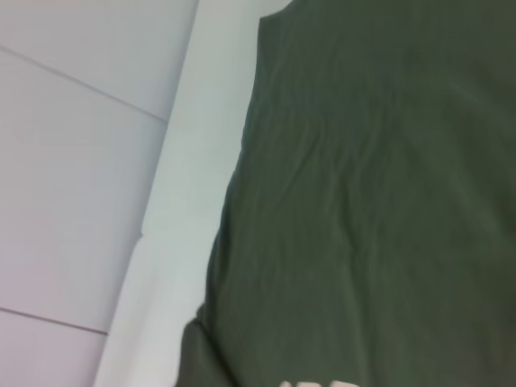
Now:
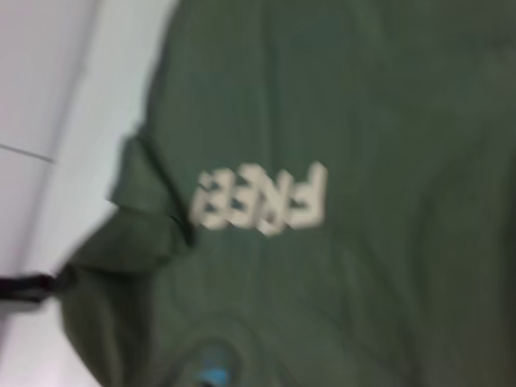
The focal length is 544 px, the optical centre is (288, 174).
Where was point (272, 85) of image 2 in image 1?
[365, 282]
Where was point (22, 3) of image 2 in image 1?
[85, 171]
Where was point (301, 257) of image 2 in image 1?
out of view
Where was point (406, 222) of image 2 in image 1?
out of view
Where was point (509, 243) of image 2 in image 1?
out of view
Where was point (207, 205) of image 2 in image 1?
out of view
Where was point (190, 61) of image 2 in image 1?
[261, 240]
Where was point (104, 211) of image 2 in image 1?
out of view
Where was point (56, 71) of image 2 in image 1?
[114, 238]
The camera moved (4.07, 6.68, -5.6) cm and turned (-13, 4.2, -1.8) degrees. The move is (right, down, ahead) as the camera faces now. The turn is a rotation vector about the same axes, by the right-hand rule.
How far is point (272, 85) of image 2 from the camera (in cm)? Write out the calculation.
Same point in image 1: (365, 282)
Lens distortion: small
Without the rotation = (365, 282) rotated by (13, -4.2, 1.8) degrees = (322, 158)
Shift in y = 158 - 85 = 73 px
Pixels from centre = 158 - 174 = -16 px
Depth = (focal length * move down - pixels from centre * move ahead) / shift = (544 * 6.68 - (-16) * (-5.6)) / 73 = (3633.92 - 89.6) / 73 = 3544.32 / 73 = 48.6 cm
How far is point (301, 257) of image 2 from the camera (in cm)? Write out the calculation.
Same point in image 1: out of view, so can't triangulate
Estimated depth ~ 39.5 cm
